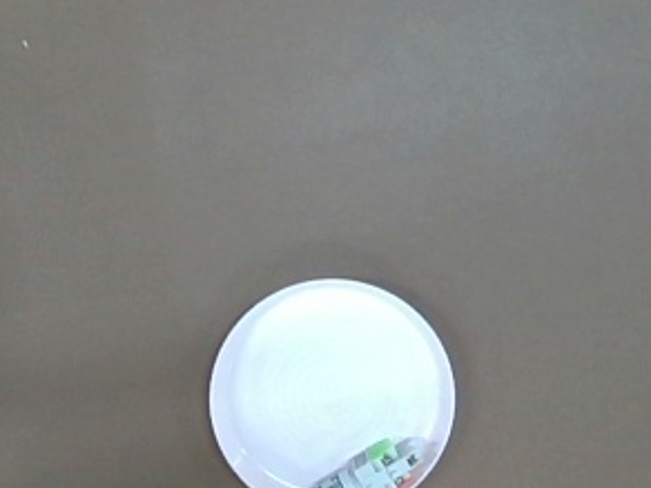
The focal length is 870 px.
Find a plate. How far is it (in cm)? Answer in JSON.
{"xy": [331, 371], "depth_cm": 65.8}
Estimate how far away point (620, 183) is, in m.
0.641
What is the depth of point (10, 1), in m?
0.630
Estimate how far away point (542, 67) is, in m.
0.631
